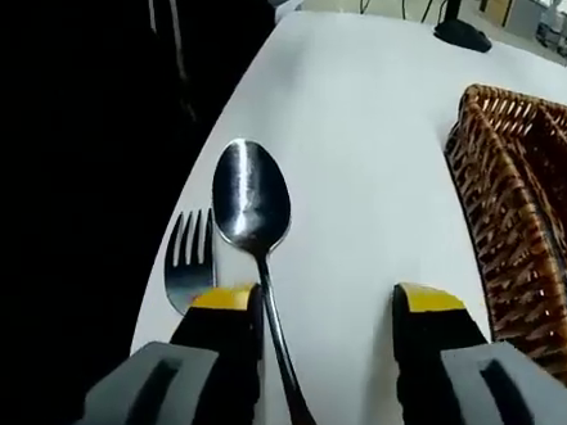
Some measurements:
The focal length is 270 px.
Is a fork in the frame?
yes
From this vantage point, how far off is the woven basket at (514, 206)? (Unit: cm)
9.4 cm
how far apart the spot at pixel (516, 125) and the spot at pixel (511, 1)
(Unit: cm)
515.9 cm
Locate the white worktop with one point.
(360, 129)
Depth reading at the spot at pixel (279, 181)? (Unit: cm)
15.3 cm
